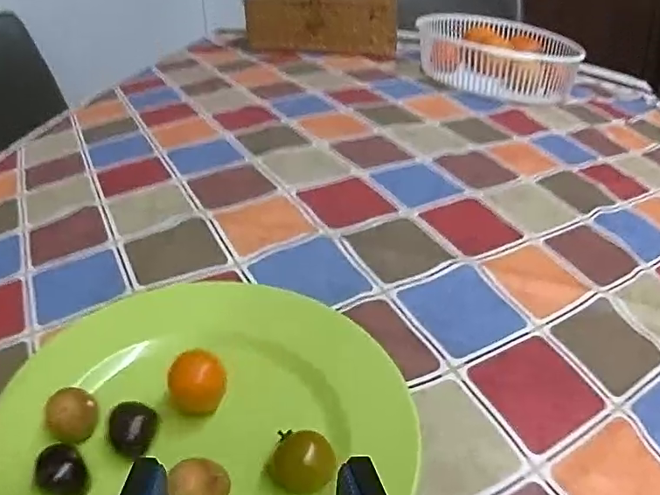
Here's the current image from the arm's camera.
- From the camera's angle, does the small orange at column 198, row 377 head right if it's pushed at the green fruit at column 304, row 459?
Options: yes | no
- yes
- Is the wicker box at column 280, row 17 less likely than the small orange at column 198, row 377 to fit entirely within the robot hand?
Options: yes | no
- yes
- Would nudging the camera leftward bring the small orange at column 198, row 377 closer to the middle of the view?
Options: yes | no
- yes
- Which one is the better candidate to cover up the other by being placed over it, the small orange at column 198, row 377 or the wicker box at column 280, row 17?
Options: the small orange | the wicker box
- the wicker box
